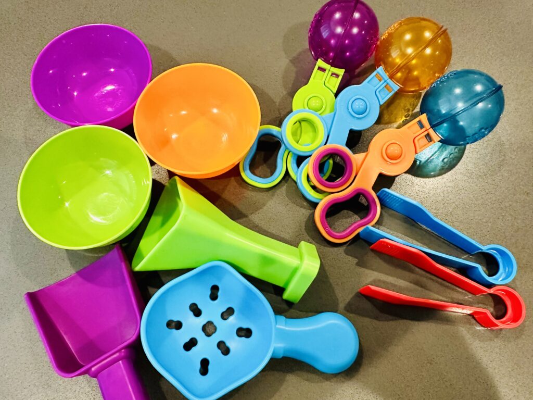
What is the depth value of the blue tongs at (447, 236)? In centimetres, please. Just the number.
42.6
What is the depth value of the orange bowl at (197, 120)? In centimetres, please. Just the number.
43.8
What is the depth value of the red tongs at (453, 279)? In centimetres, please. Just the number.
41.7
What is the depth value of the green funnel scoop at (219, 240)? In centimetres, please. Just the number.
38.8
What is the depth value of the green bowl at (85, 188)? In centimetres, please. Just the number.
42.3
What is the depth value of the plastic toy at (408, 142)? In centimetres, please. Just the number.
41.8
